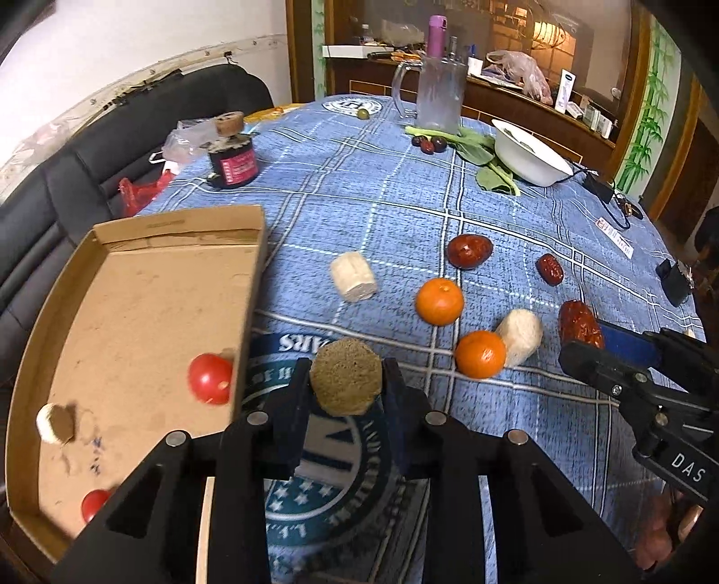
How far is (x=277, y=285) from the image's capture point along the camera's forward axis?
8.14 inches

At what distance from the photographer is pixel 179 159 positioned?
592 mm

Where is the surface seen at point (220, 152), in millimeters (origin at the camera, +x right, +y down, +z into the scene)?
(-142, -162, 262)

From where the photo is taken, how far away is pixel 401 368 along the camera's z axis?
0.553 ft

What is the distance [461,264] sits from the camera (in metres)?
0.212

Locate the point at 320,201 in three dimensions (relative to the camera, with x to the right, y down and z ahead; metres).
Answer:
(-0.026, -0.094, 0.268)

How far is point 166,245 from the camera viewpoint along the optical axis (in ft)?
0.733

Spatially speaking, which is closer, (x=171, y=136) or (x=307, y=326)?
(x=307, y=326)

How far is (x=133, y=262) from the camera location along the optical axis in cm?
21.2

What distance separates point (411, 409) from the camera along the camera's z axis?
0.084 metres

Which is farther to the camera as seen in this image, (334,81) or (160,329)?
(334,81)

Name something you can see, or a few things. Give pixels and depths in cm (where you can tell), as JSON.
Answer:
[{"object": "dark jar", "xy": [232, 164], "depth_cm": 27.5}, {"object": "white bowl", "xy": [528, 155], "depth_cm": 28.1}, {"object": "tan cut chunk", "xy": [346, 382], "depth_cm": 10.3}, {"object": "glass pitcher", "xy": [438, 101]}, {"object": "cardboard box", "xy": [180, 220], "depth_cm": 20.7}]

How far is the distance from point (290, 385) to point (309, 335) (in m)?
0.085

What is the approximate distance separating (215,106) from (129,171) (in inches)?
17.93

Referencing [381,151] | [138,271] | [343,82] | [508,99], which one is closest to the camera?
[138,271]

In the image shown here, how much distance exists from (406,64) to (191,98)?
948 mm

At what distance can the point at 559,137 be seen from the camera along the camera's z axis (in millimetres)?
590

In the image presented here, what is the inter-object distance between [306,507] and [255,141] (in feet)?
1.413
